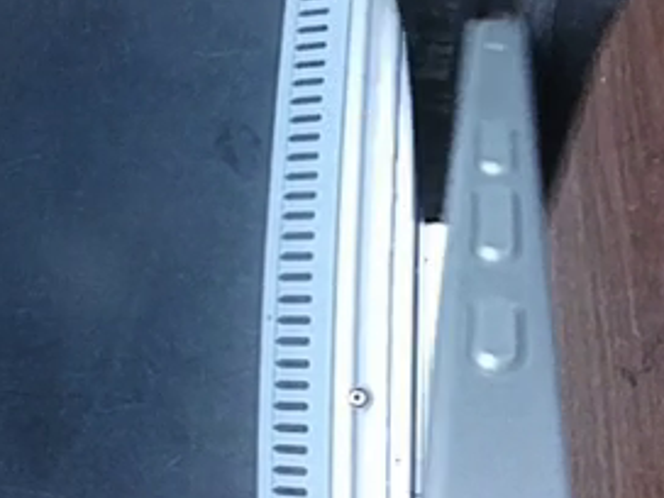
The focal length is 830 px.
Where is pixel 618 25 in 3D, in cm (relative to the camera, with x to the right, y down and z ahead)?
(15.2, -12.1, 41.5)

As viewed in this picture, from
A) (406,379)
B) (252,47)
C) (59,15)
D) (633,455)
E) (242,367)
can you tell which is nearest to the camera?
(633,455)

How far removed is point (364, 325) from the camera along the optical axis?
0.42 metres

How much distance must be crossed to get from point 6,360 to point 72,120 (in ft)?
0.50

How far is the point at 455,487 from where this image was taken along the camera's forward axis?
0.07m

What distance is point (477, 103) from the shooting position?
10.4 cm

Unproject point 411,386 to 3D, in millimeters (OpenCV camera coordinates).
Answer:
(39, 68, 406)

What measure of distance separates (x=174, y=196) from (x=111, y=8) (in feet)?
0.47

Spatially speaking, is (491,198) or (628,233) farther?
(628,233)

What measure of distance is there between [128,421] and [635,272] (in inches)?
11.11

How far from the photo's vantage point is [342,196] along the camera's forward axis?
437 millimetres

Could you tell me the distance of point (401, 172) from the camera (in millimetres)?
431

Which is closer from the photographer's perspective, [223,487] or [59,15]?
[223,487]

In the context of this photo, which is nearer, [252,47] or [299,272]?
[299,272]

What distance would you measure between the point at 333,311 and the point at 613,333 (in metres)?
0.14

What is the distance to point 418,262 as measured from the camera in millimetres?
419

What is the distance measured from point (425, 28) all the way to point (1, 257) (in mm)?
443

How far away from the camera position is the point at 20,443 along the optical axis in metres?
0.47

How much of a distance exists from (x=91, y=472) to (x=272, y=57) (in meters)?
0.26

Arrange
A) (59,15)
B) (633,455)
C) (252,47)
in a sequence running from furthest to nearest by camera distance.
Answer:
(59,15)
(252,47)
(633,455)

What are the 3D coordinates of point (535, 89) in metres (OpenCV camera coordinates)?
(0.029, -0.024, 0.117)

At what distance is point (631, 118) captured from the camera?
40.3cm

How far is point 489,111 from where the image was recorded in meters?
0.10
